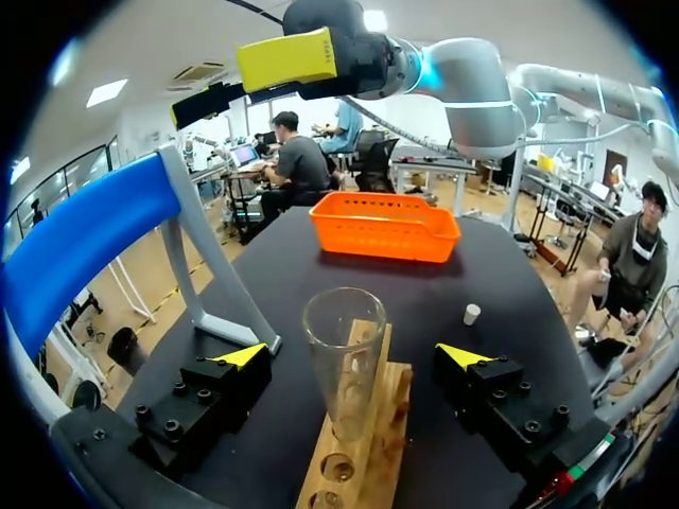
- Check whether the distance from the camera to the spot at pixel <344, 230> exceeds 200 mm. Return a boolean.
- True
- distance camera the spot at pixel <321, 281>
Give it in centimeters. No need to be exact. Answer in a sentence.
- From where the picture was taken, the spot at pixel <321, 281> is about 39 cm away.
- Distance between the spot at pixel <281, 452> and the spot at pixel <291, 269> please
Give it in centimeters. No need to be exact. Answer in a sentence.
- Taking depth into account, the spot at pixel <281, 452> and the spot at pixel <291, 269> are 32 cm apart.
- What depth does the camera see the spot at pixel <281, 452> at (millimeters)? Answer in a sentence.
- The range from the camera to the spot at pixel <281, 452> is 164 mm.
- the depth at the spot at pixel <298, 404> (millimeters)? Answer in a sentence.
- From where the picture was taken, the spot at pixel <298, 404> is about 214 mm away.
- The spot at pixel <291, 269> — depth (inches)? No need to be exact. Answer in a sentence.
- From where the picture was taken, the spot at pixel <291, 269> is about 17 in away.
